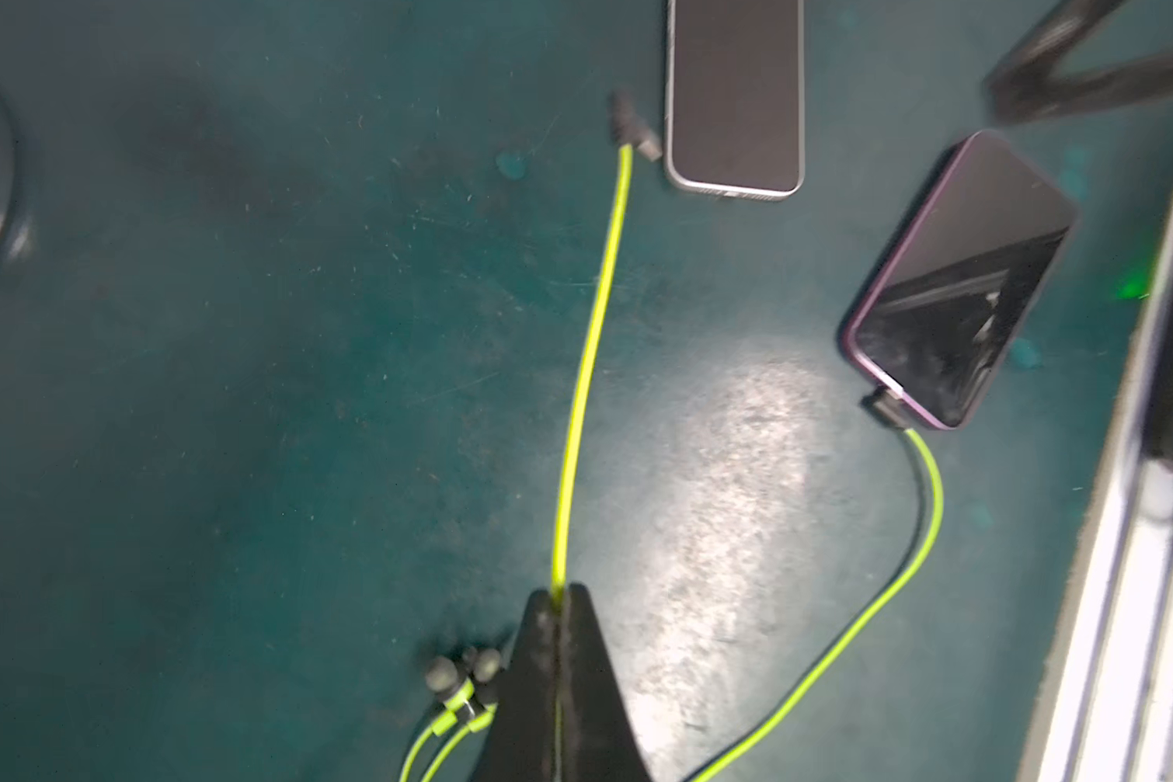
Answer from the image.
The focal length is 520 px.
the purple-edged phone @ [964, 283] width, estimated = 0.08 meters
